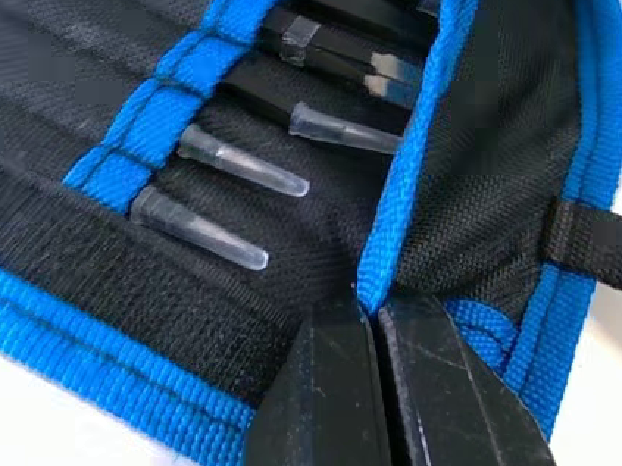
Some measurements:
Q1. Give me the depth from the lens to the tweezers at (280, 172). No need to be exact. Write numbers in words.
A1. Eleven centimetres.

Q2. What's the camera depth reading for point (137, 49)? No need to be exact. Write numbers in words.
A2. Eleven centimetres.

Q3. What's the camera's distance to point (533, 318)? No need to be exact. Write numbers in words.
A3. Ten centimetres.

